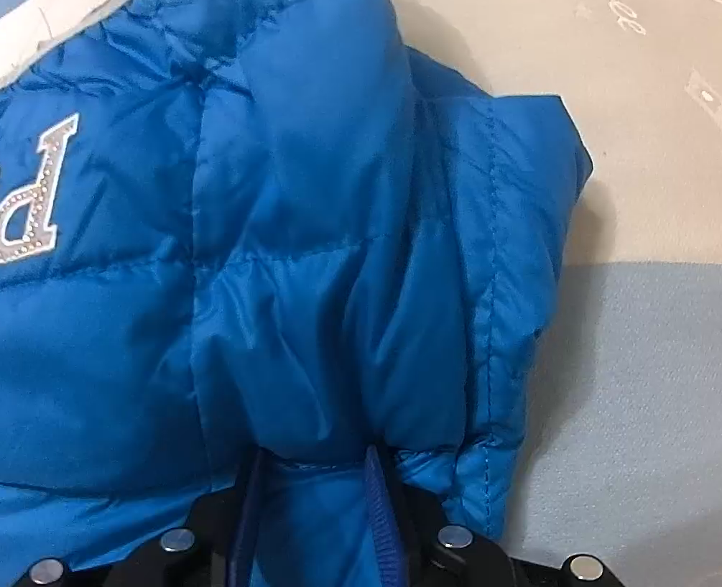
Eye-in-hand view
Give the depth of the bright blue quilted puffer jacket seen at (187, 256) relative to the camera. A rough figure will do. Reply in plain English. Answer: From the lens, the bright blue quilted puffer jacket seen at (187, 256) is about 10 cm away.
